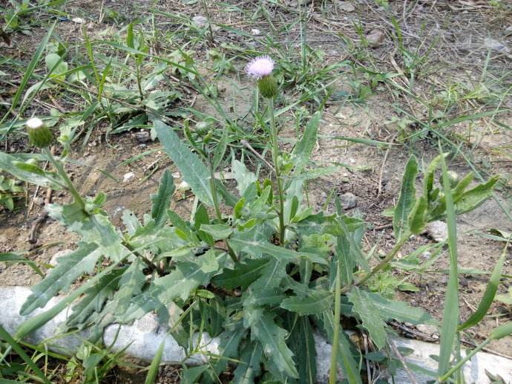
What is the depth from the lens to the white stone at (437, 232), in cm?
61.9
